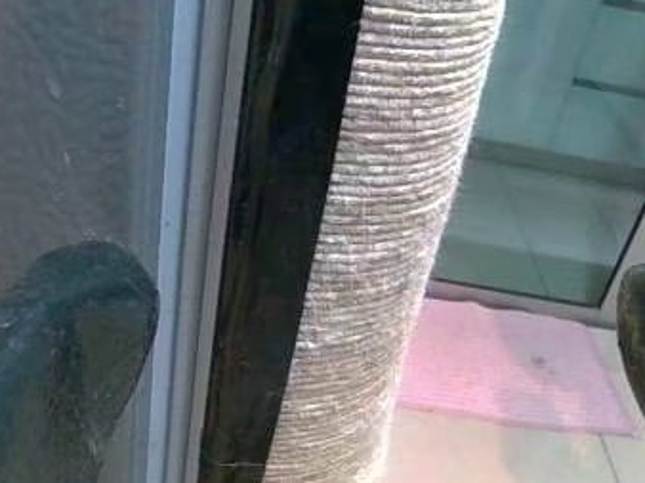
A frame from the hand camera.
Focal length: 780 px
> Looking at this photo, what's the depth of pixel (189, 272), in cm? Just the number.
11.8
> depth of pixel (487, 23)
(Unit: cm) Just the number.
9.8
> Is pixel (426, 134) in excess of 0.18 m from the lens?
no
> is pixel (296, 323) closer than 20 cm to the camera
yes
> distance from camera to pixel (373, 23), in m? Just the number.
0.093
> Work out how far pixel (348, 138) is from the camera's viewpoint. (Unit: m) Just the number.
0.102
